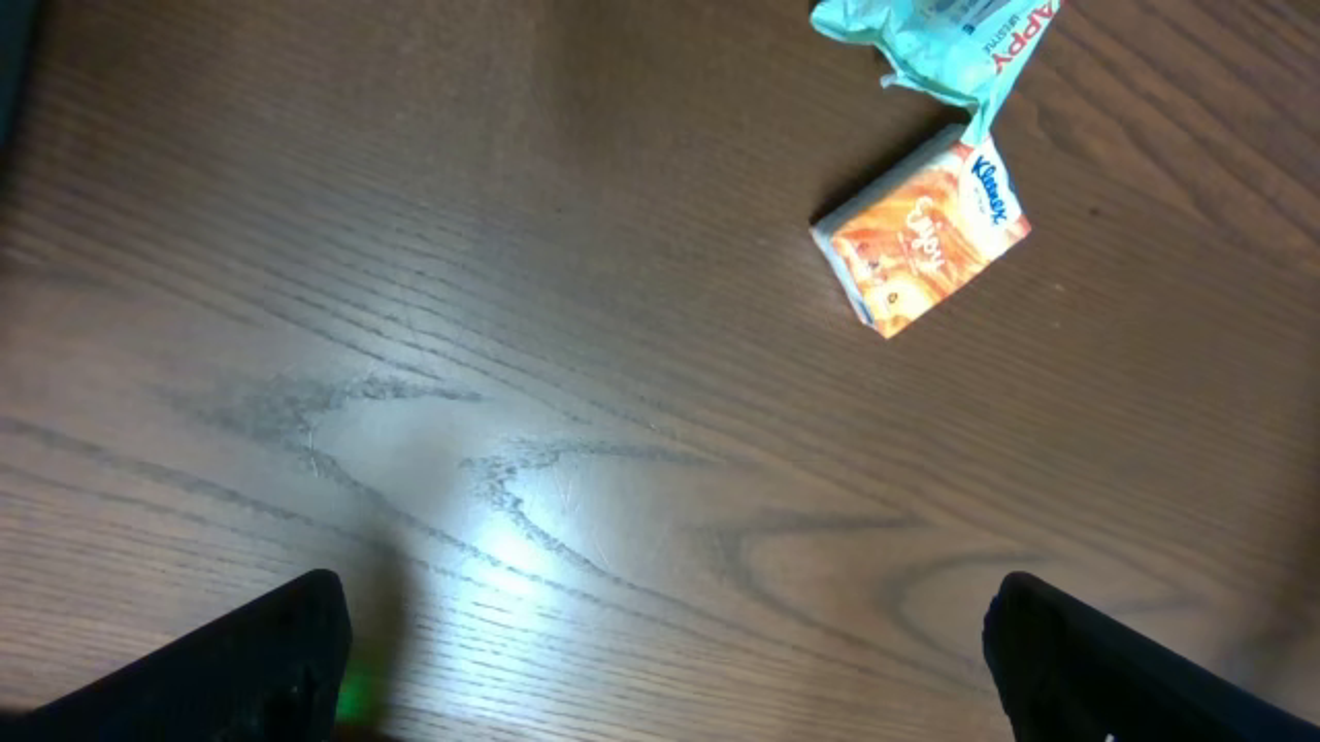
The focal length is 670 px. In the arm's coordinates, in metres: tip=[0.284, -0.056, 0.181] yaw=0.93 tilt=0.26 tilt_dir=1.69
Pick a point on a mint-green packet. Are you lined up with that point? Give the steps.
Mint-green packet: pixel (955, 44)
Where the gripper would land: (575, 325)
Offset right in the image: about 0.130 m
Offset up in the image: about 0.106 m
Image right, in the arm's axes = (cos(yaw), sin(yaw)) = (cos(0.93), sin(0.93)) = (0.598, 0.802)
Image up, in the arm's axes = (-sin(yaw), cos(yaw)) = (-0.802, 0.598)
Move = offset right * image right + offset up * image up = 0.130 * (0.598, 0.802) + 0.106 * (-0.802, 0.598) = (-0.007, 0.168) m
Goal = tip + move = (0.284, -0.056) + (-0.007, 0.168) = (0.277, 0.112) m
Length of the move = sqrt((-0.007)^2 + 0.168^2) = 0.168 m
Lined up (within 0.02 m)? 0.168 >= 0.02, so no
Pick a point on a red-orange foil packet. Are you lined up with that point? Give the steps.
Red-orange foil packet: pixel (933, 219)
Where the gripper would land: (575, 325)
Offset right in the image: about 0.135 m
Offset up in the image: about 0.046 m
Image right, in the arm's axes = (cos(yaw), sin(yaw)) = (cos(0.93), sin(0.93)) = (0.598, 0.802)
Image up, in the arm's axes = (-sin(yaw), cos(yaw)) = (-0.802, 0.598)
Move = offset right * image right + offset up * image up = 0.135 * (0.598, 0.802) + 0.046 * (-0.802, 0.598) = (0.044, 0.136) m
Goal = tip + move = (0.284, -0.056) + (0.044, 0.136) = (0.328, 0.080) m
Length of the move = sqrt(0.044^2 + 0.136^2) = 0.143 m
Lined up (within 0.02 m)? 0.143 >= 0.02, so no
